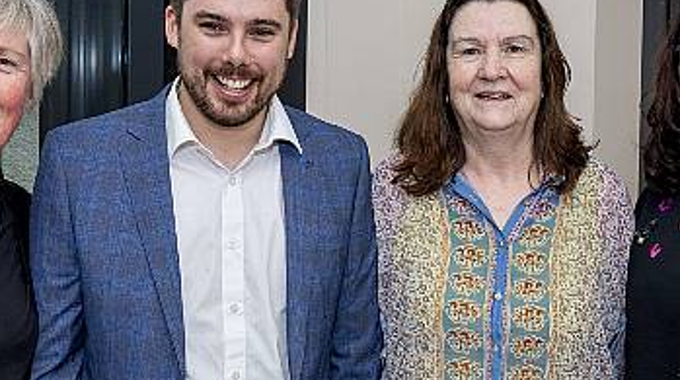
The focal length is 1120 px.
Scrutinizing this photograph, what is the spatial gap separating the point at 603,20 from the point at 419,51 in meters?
0.81

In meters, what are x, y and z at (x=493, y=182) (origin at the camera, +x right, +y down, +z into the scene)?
(0.27, -0.01, 2.00)

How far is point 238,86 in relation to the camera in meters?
1.83

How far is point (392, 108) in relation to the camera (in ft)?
13.5

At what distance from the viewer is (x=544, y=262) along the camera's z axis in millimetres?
1908

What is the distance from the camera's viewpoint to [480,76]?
1947 mm

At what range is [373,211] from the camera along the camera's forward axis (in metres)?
2.05

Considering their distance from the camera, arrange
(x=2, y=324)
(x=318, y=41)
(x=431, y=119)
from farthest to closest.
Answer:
1. (x=318, y=41)
2. (x=431, y=119)
3. (x=2, y=324)

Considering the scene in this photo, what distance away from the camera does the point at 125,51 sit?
10.3 ft

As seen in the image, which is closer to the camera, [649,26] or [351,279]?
[351,279]

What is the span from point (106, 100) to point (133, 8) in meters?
0.26

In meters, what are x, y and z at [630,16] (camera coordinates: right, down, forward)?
(1.20, -0.72, 4.72)

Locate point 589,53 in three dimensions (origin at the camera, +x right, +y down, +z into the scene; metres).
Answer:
(0.97, -0.53, 4.42)

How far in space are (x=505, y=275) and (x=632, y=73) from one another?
309 cm

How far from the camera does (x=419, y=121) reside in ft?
6.76

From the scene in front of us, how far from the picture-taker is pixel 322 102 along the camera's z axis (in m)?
3.77

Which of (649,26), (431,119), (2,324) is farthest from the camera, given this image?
(649,26)

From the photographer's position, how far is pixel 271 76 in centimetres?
187

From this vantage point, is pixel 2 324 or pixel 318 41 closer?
pixel 2 324

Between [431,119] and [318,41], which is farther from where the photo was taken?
[318,41]

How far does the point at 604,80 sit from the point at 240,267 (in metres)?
3.02

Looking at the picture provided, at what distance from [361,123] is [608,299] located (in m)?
2.09

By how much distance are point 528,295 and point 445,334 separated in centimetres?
16
